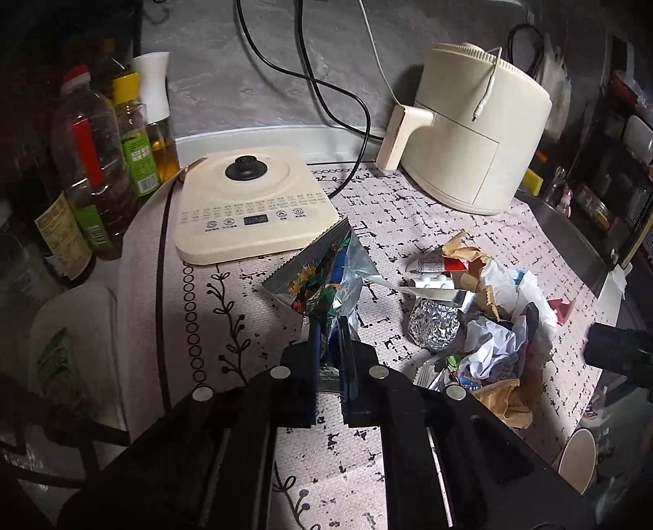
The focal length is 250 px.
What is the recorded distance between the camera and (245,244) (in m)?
0.219

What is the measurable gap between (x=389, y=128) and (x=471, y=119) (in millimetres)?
128

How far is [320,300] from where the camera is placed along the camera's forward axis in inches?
4.76

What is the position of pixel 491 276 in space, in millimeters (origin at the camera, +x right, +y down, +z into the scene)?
(149, 13, 191)

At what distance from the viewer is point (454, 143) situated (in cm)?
29.3

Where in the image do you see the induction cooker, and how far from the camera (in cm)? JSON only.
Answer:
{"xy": [252, 211], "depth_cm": 25.1}

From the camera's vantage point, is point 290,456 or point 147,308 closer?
point 290,456

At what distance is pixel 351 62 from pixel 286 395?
1.528ft

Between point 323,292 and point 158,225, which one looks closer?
point 323,292

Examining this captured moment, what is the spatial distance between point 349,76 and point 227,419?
1.557 feet

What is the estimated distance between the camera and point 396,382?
7.3cm

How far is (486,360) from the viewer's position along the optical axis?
0.469ft

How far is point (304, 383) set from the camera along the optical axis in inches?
3.00

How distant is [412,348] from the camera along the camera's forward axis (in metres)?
0.197

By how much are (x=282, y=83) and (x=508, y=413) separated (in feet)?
1.633

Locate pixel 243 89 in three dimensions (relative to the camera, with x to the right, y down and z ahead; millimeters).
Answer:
(-132, -271, 313)

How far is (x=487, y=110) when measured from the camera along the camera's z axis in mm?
232

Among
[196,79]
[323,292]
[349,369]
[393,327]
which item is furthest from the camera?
[196,79]

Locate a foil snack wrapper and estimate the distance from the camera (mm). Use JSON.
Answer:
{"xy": [322, 272], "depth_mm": 136}
